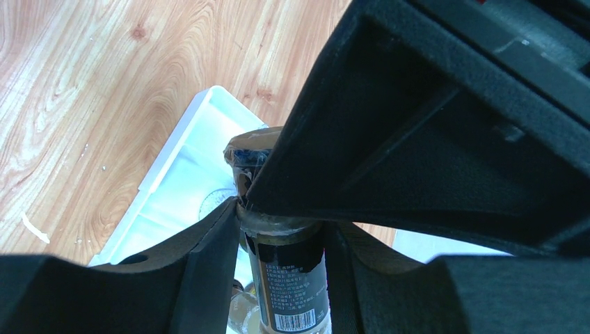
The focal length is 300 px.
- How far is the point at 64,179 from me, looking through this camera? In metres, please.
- roughly 0.270 m
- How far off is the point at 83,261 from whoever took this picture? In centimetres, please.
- roughly 28.1 cm
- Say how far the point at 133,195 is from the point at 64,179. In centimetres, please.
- roughly 6.1 cm
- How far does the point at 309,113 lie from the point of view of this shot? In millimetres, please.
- roughly 74 mm
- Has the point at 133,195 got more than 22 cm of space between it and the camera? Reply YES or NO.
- YES
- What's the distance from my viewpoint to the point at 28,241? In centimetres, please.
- roughly 25.4 cm
